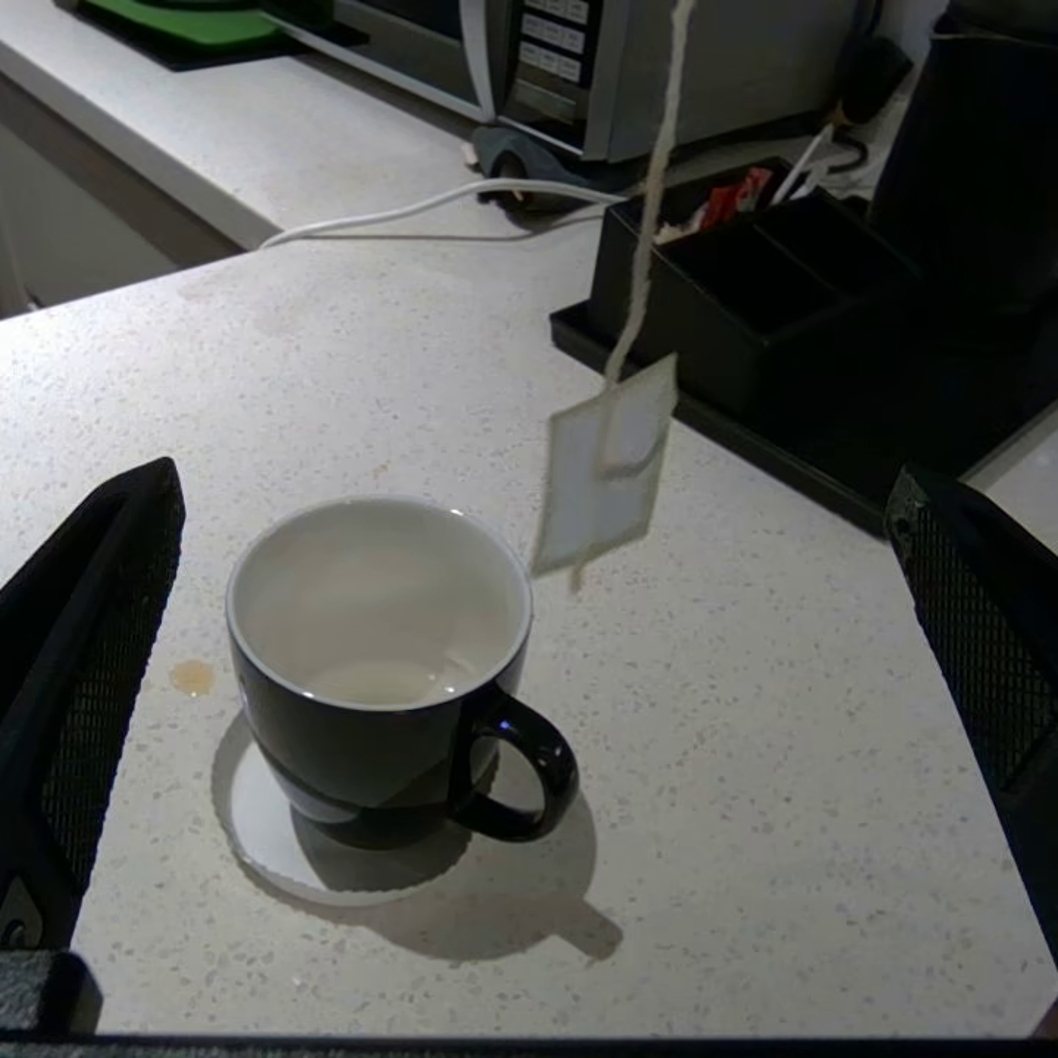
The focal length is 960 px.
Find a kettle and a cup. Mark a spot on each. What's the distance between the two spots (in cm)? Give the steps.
Kettle: at (1042, 71), depth ~ 49.1 cm
Cup: at (376, 600), depth ~ 31.1 cm
Difference across the image ~ 42.2 cm
Depth difference = 49.1 - 31.1 = 18.0 cm
Distance = sqrt(difference across the image**2 + depth difference**2) = sqrt(42.2**2 + 18.0**2) = 45.9 cm
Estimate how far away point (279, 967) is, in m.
0.302
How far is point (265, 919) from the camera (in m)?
0.312
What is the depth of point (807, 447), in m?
0.501
